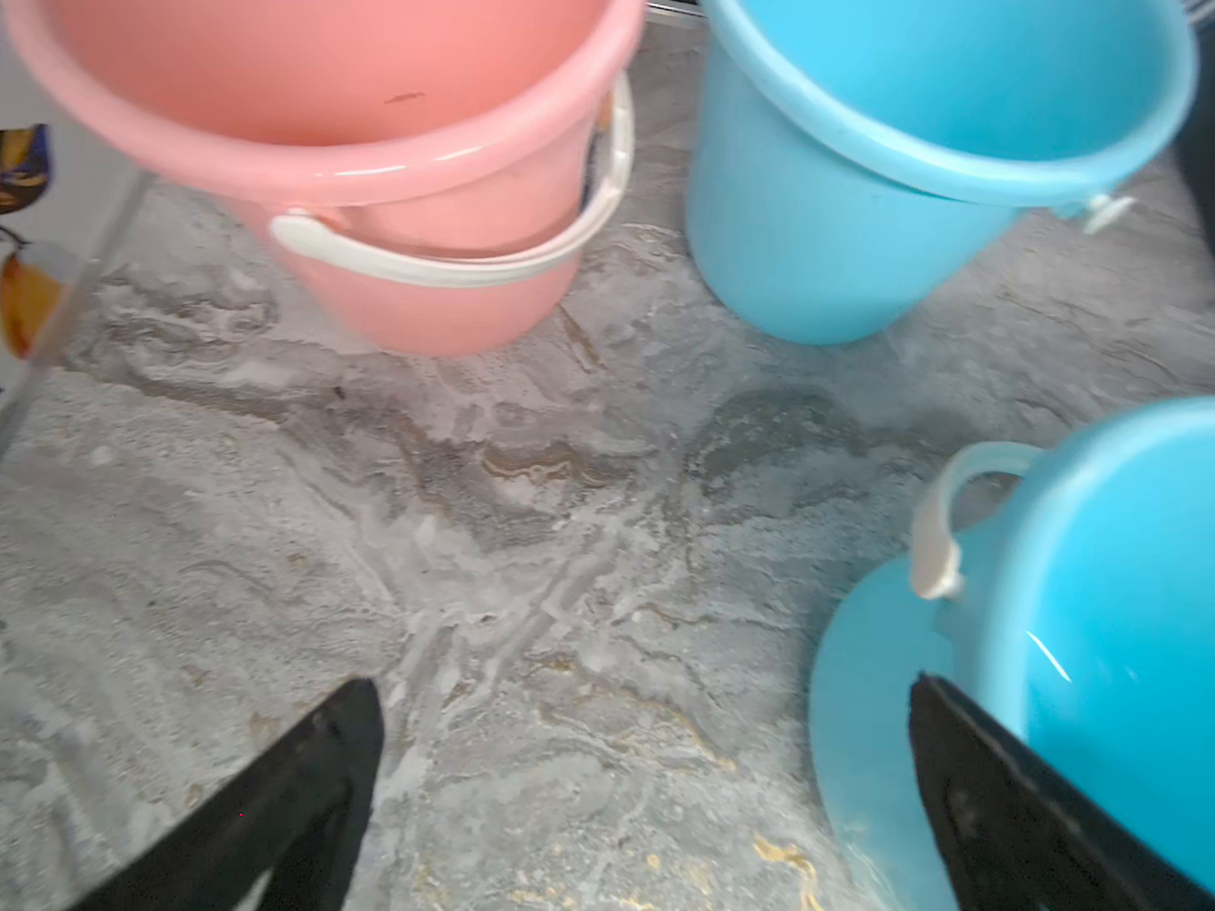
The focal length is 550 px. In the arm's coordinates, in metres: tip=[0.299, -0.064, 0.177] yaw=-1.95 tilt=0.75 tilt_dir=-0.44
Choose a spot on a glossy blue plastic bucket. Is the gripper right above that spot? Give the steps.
Glossy blue plastic bucket: at (1189, 617)
Where the gripper would land: (632, 622)
Error right in the image ≈ 0.201 m
Error up in the image ≈ 0.007 m
Image right, in the arm's axes = (cos(yaw), sin(yaw)) = (cos(-1.95), sin(-1.95)) = (-0.370, -0.929)
Image up, in the arm's axes = (-sin(yaw), cos(yaw)) = (0.929, -0.370)
Move = error right * image right + error up * image up = 0.201 * (-0.370, -0.929) + 0.007 * (0.929, -0.370) = (-0.068, -0.189) m
New position = tip + move = (0.299, -0.064) + (-0.068, -0.189) = (0.231, -0.253) m
Distance to move = sqrt((-0.068)^2 + (-0.189)^2) = 0.201 m
Lined up (within 0.02 m)? 0.201 >= 0.02, so no
